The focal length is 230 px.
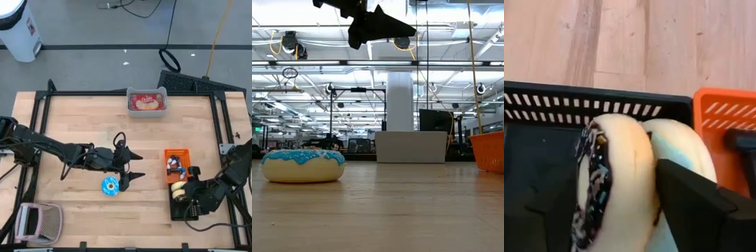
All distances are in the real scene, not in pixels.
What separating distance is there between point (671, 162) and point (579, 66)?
0.447 feet

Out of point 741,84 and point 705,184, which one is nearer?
point 705,184

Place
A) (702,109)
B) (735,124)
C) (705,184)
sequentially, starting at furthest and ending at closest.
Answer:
(735,124) > (702,109) > (705,184)

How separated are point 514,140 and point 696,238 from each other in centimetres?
15.3

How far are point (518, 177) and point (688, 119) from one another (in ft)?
0.434

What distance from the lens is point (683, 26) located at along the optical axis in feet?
0.746

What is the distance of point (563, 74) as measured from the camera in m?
0.197

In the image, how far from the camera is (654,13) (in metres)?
0.227

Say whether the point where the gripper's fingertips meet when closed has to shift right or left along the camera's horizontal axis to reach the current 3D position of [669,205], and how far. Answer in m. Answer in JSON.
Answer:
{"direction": "right", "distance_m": 0.022}

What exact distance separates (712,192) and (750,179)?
12.3 cm

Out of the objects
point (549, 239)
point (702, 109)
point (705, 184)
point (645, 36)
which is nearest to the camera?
point (549, 239)

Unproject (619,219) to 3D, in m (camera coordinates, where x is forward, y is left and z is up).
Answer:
(0.091, 0.004, -0.037)

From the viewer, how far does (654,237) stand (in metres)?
0.100

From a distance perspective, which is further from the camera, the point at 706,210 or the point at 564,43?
the point at 564,43

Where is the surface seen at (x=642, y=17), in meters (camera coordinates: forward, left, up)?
(0.223, -0.011, 0.104)

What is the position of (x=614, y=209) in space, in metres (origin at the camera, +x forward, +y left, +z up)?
(0.090, 0.006, -0.033)

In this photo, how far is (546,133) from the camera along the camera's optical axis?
7.09 inches

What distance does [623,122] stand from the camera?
108 millimetres

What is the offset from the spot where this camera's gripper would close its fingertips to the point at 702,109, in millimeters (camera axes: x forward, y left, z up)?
(58, -56, 31)

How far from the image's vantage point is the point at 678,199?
86mm

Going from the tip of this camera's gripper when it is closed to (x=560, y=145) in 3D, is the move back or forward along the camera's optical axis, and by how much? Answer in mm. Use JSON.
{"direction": "forward", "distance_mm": 70}

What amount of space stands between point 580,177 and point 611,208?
25mm

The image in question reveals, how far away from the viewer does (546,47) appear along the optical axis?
7.89 inches

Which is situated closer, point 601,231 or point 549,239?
point 549,239

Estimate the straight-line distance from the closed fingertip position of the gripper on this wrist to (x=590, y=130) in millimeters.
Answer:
22

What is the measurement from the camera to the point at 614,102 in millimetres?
152

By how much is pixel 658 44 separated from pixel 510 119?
0.149 m
